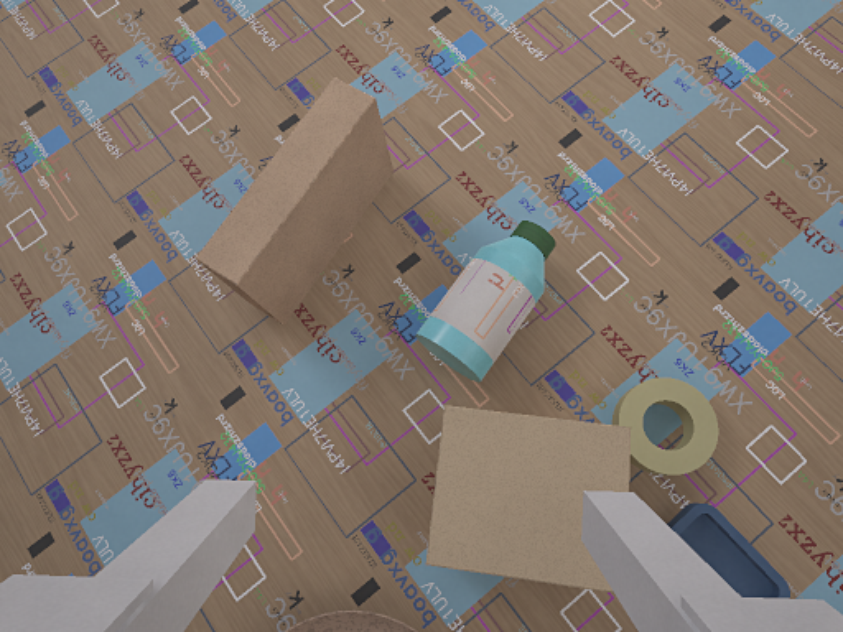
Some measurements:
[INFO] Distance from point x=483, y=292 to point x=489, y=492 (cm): 13
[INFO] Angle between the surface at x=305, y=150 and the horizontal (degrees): 0
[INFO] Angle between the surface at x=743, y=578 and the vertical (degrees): 90
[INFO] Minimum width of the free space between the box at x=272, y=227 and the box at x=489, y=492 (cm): 14
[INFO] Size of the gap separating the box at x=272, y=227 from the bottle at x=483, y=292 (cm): 9
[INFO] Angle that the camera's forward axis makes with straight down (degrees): 17
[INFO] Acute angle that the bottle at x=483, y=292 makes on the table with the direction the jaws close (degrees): 55
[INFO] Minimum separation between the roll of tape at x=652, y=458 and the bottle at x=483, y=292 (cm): 8
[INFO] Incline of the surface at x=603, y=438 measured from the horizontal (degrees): 0
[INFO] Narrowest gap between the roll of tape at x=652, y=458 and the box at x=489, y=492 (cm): 1
